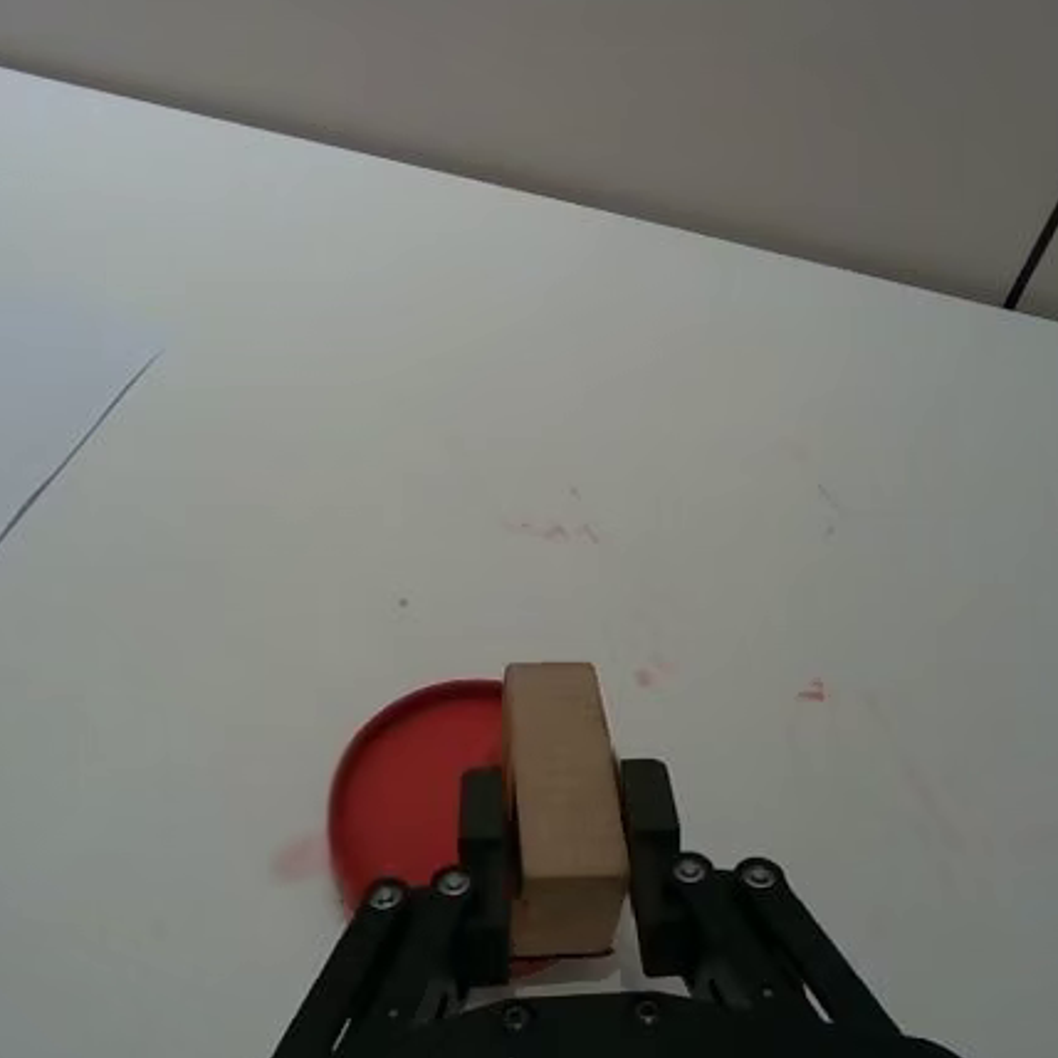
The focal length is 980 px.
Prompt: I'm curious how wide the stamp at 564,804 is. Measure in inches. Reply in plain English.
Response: The width across the stamp at 564,804 works out to 0.7 in.

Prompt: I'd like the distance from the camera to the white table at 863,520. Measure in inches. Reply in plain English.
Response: Along the camera's viewing axis, the white table at 863,520 is 11.4 in out.

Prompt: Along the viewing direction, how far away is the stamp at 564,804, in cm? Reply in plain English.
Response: The distance between the lens and the stamp at 564,804 is 16.2 cm.

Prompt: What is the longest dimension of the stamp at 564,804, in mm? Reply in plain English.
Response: Measured along its longest side, the stamp at 564,804 is about 50 mm.

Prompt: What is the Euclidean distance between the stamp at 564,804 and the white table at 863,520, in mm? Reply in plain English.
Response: distance from the stamp at 564,804 to the white table at 863,520 is roughly 166 mm

